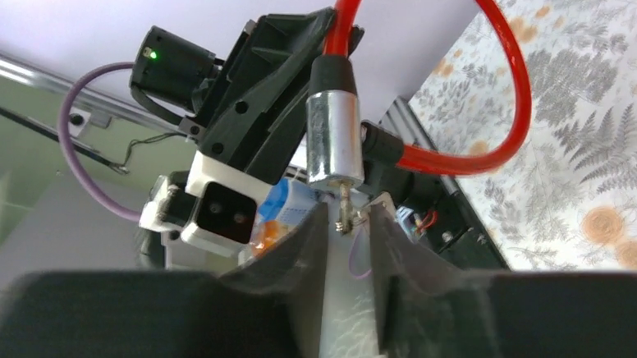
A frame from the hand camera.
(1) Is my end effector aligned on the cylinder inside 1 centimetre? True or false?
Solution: False
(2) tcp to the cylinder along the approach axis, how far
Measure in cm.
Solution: ~1.4 centimetres
